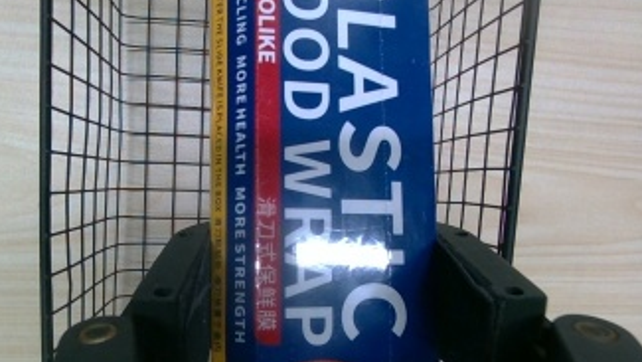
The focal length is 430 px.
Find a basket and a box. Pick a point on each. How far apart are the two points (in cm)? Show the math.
Basket: at (125, 38), depth ≈ 19.4 cm
Box: at (326, 361), depth ≈ 8.5 cm
Difference across the image ≈ 13.8 cm
Depth difference = 19.4 - 8.5 = 10.9 cm
Distance = √(difference across the image² + depth difference²) = √(13.8² + 10.9²) = 17.6 cm
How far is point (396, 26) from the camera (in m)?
0.094
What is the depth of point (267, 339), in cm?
8.4
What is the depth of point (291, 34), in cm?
9.0
